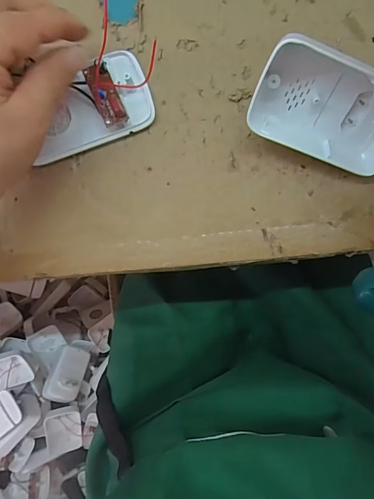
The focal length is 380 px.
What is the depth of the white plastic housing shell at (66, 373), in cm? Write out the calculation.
Edge pixels: (76, 346), (56, 402)
Physical size ~ 10.6 cm
Size in pixels = sqrt((76 - 56)**2 + (402 - 346)**2) = 59 px
Depth = focal length * physical size / size in pixels = 380 * 10.6 / 59 = 68.3 cm
